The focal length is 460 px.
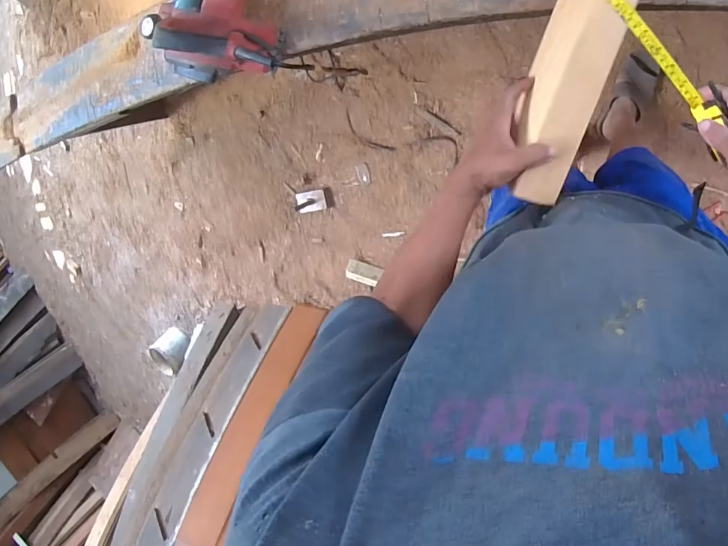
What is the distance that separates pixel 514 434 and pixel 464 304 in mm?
123

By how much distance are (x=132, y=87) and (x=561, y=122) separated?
0.830 metres

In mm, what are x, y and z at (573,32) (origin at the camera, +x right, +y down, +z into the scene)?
(231, -280, 442)

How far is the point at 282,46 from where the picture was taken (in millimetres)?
670

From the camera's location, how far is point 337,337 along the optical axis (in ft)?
1.252

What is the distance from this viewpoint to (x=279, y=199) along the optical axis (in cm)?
162.0

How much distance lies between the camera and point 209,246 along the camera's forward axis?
1.838 meters

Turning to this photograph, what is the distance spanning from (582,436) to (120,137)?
2107 mm

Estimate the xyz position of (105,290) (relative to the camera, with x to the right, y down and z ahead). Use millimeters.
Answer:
(-1492, 146, 2330)

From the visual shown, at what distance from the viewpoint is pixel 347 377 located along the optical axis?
328mm

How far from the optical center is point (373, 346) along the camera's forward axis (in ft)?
1.210

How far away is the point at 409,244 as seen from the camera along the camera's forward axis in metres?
0.490

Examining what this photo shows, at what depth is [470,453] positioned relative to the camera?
0.218m

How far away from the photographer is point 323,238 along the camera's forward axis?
1591 millimetres

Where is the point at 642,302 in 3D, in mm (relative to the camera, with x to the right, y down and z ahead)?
(191, 26, 281)

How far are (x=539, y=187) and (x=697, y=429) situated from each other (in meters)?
0.389

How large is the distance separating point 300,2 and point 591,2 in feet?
1.451

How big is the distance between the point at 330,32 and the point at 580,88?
394 millimetres
